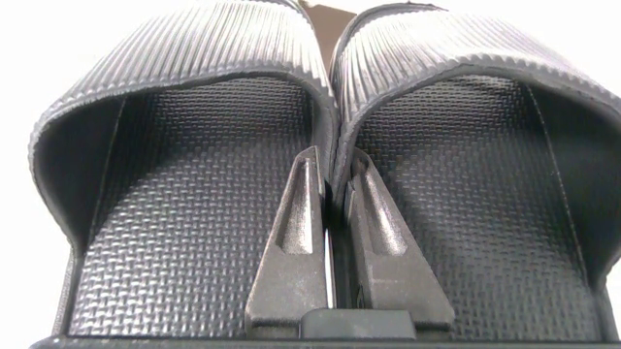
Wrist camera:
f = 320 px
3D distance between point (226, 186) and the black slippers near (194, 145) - 3 centimeters
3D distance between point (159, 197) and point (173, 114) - 4 centimeters
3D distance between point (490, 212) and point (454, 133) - 4 centimeters
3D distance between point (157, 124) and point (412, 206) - 13 centimeters
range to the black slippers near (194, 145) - 15 centimeters
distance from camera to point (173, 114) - 16 centimeters
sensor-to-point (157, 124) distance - 15 centimeters
